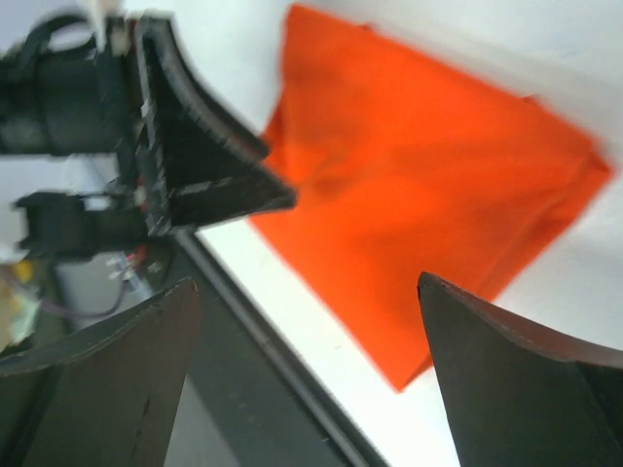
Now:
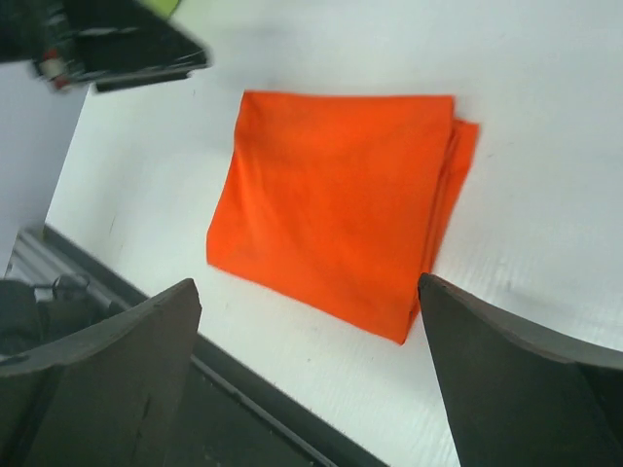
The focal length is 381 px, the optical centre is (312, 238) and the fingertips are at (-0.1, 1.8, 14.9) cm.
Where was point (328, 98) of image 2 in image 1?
[412, 52]
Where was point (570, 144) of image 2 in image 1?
out of view
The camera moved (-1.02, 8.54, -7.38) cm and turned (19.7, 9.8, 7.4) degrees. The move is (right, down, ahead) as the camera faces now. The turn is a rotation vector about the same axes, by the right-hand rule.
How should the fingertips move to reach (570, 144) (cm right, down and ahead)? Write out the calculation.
Same point in image 1: out of view, so can't triangulate
Depth by eye ~ 26.5 cm
Right of the camera ~ 18.2 cm
Down from the camera ~ -6.6 cm
Offset = (right, down, depth) - fingertips = (18.2, -6.6, 26.5) - (-0.1, 1.8, 14.9) = (18.3, -8.4, 11.6) cm
Is that point where the fingertips would close? no
